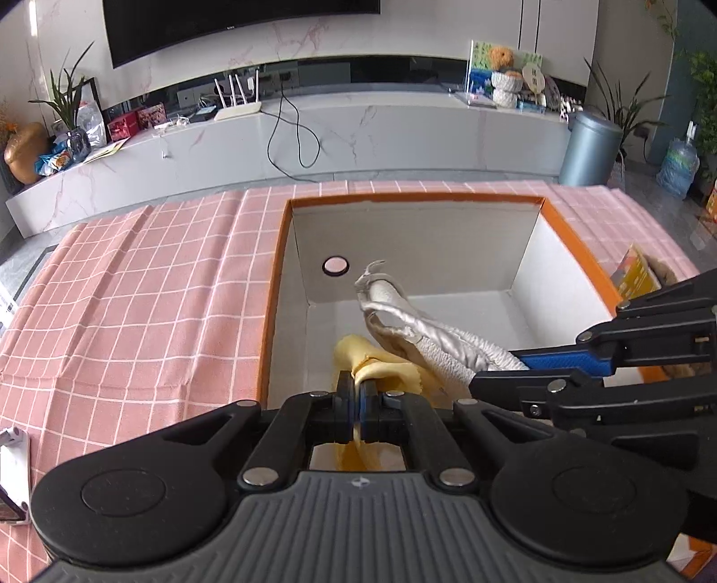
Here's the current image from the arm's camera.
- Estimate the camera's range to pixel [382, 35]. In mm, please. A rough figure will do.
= 1136
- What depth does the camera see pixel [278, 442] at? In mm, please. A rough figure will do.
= 74
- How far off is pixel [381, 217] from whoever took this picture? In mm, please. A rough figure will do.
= 257
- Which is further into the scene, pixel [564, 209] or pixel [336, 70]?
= pixel [336, 70]
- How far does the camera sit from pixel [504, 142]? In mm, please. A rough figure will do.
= 1301
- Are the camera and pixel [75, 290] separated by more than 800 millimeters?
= no
